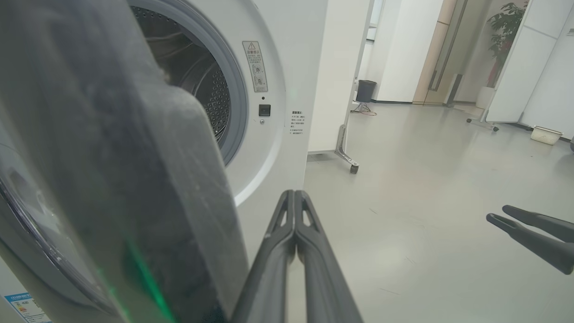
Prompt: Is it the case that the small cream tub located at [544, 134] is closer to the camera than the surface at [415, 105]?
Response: yes

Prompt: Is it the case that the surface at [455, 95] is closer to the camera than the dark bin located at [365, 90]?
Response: no

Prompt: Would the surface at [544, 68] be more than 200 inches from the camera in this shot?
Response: no

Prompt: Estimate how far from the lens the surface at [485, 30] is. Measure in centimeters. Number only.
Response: 337.4

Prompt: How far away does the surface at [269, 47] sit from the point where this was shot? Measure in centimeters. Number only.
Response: 37.1

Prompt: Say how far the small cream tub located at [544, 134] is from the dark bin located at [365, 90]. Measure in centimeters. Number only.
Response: 219.4

